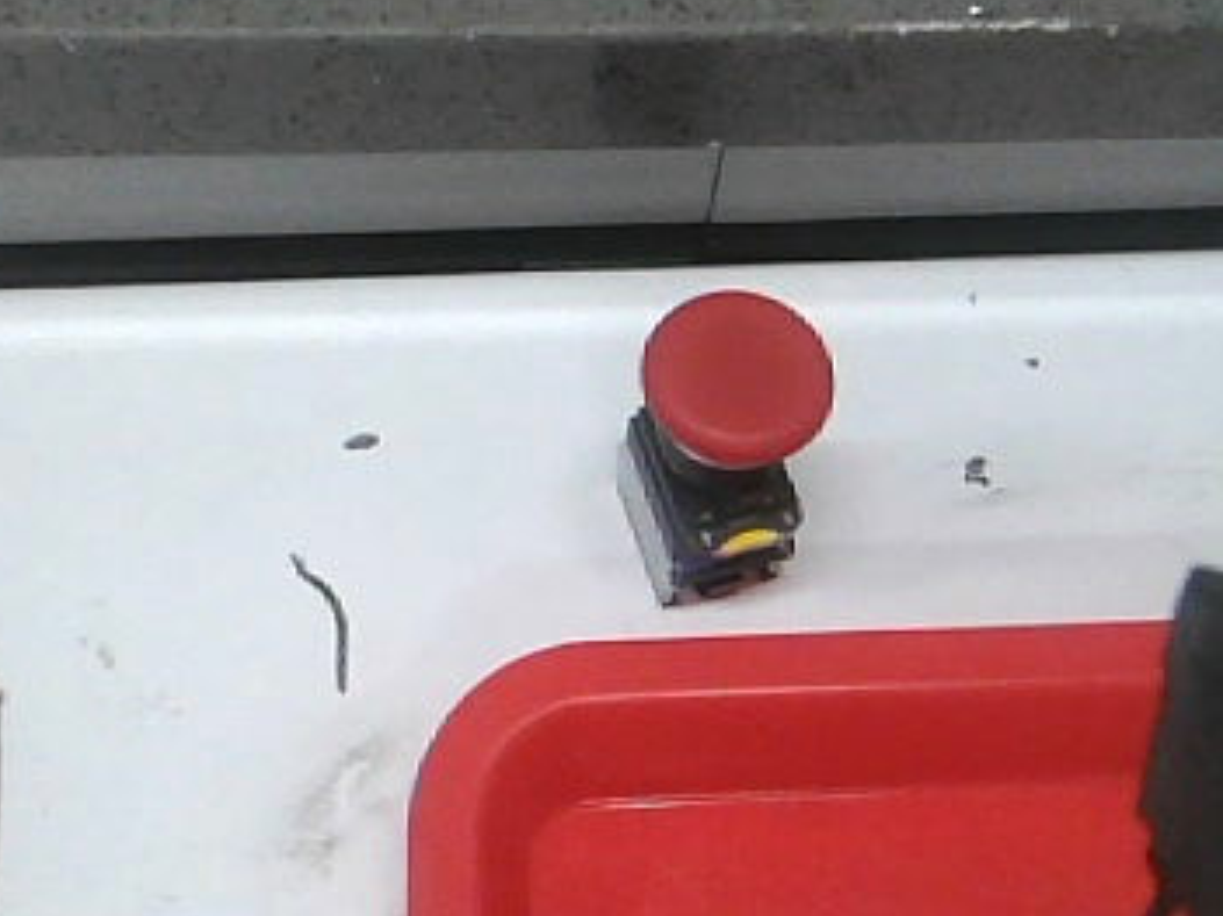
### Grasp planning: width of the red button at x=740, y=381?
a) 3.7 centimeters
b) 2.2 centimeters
a

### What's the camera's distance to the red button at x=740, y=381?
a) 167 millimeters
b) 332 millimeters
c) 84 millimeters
b

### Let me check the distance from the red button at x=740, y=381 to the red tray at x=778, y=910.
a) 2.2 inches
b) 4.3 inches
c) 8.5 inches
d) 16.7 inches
b

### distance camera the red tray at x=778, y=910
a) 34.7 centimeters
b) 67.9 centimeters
a

